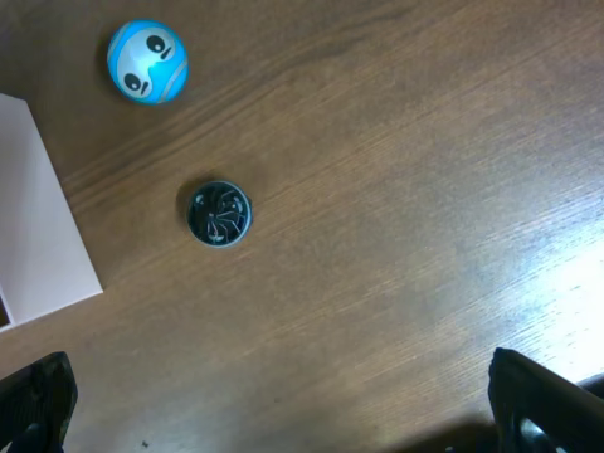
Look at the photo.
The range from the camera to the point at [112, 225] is 13.9 inches.
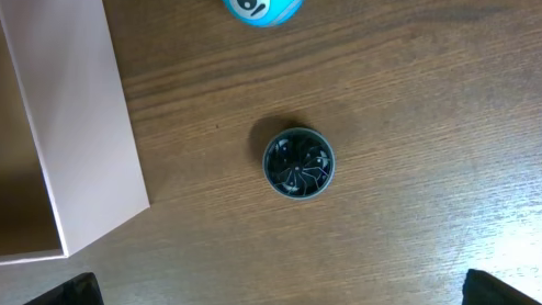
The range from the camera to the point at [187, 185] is 11.8 inches.
